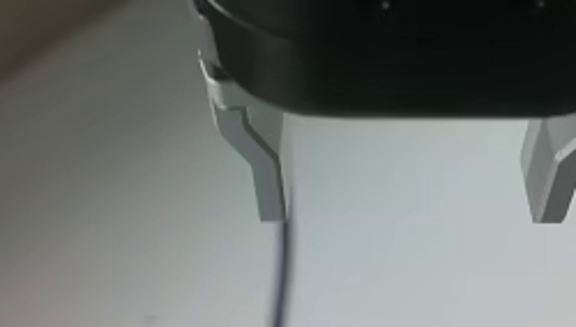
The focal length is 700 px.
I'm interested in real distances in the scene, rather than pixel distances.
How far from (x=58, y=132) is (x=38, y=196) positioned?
22.1 cm

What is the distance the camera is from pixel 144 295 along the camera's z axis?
125.2cm

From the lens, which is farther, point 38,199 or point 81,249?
point 38,199

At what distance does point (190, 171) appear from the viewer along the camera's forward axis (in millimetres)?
1443

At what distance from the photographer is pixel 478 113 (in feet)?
0.303

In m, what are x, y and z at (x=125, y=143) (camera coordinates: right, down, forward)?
(-0.363, -0.044, 1.626)

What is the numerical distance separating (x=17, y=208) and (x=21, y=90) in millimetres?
532

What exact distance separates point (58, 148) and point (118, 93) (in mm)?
198

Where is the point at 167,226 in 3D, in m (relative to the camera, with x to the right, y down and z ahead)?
(-0.226, 0.120, 1.348)

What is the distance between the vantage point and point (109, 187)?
5.034 ft

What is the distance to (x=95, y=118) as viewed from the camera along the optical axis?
176.5 cm

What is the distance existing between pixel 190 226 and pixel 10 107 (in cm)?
96.3

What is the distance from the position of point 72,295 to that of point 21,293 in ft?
0.470

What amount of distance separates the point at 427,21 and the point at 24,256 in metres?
1.553

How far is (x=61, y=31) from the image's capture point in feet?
7.516

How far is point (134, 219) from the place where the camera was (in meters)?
1.413

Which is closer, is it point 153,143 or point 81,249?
point 81,249

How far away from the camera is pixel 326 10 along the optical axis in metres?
0.080

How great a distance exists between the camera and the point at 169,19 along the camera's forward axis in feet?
6.527

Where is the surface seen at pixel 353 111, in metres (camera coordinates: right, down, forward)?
(0.009, -0.007, 0.093)
